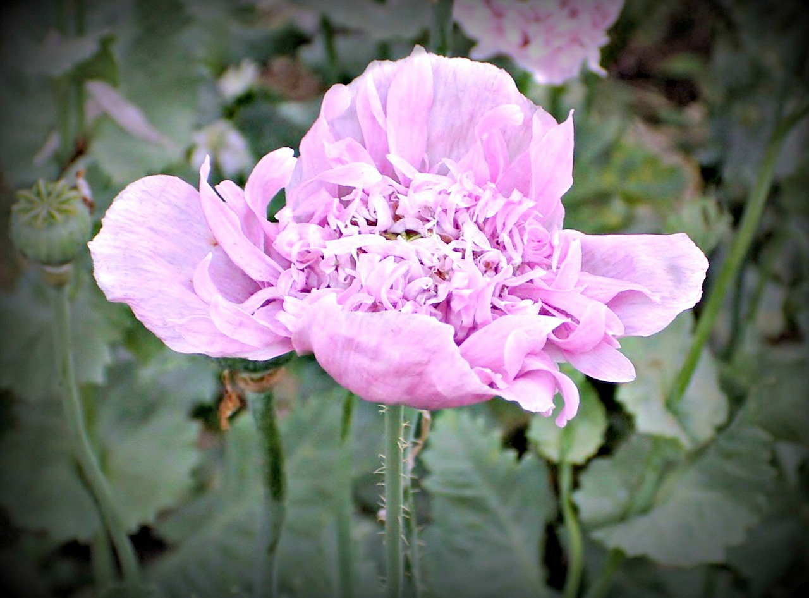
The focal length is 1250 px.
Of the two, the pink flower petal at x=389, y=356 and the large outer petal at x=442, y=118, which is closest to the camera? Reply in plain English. Of the pink flower petal at x=389, y=356 and the large outer petal at x=442, y=118, the lower depth value goes to the pink flower petal.
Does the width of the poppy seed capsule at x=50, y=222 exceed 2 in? No
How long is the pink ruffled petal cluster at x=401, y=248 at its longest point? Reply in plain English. The overall length of the pink ruffled petal cluster at x=401, y=248 works out to 4.4 in.
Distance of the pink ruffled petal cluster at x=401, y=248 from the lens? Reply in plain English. From the lens, the pink ruffled petal cluster at x=401, y=248 is about 8.9 in away.
